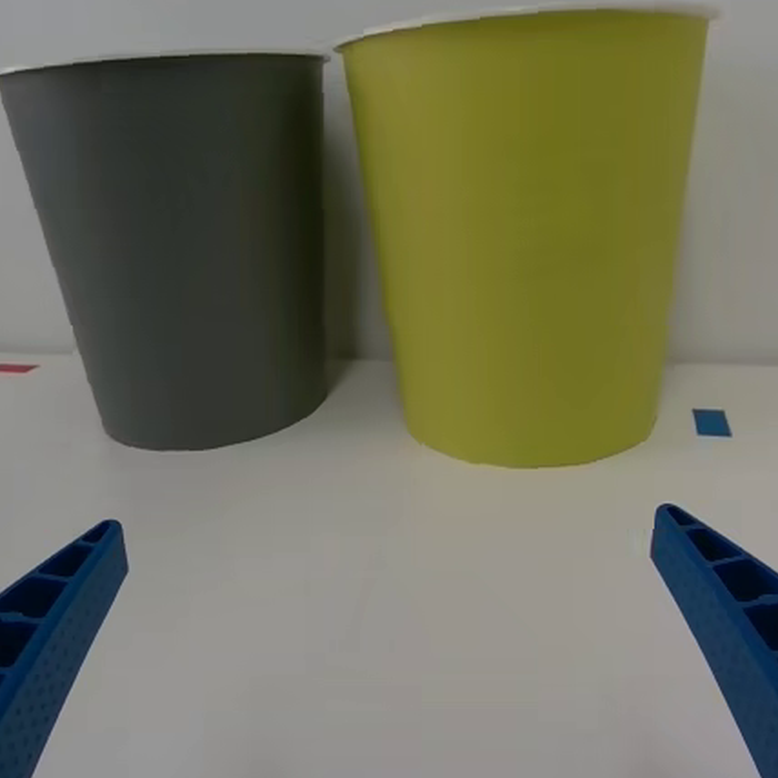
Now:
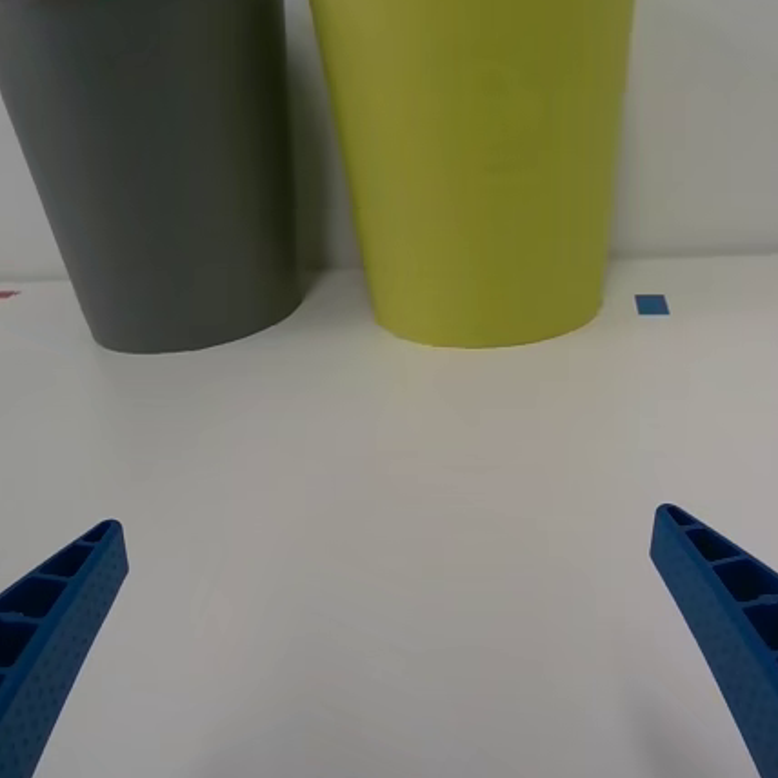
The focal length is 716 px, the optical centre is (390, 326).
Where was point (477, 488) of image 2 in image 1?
[511, 658]
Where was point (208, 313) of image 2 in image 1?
[224, 409]
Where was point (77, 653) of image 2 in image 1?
on the gripper
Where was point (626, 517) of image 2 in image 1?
[692, 717]
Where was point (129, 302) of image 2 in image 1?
[142, 394]
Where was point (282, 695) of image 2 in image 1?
out of view
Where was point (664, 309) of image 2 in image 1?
[725, 430]
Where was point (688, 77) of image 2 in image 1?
[750, 175]
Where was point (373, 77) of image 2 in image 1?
[412, 172]
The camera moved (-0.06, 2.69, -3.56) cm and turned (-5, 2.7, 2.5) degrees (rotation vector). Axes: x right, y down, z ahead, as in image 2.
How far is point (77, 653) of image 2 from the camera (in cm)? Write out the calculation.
Match in image 1: it moves with the camera, so can't triangulate
Depth by eye ≈ 12.6 cm
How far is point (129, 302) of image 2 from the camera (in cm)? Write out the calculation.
Match in image 1: (142, 394)
Lens distortion: small
With the camera's turn undone = (142, 394) rotated by (5, -2.7, -2.5) degrees = (107, 344)
Shift in y = 344 - 302 = 42 px
Pixels from centre = 344 - 326 = 18 px
Depth = (focal length · move down - pixels from centre · move ahead) / shift = (716 · 2.69 - 18 · (-3.56)) / 42 = (1926.04 - (-64.08)) / 42 = 1990.12 / 42 = 47.4 cm
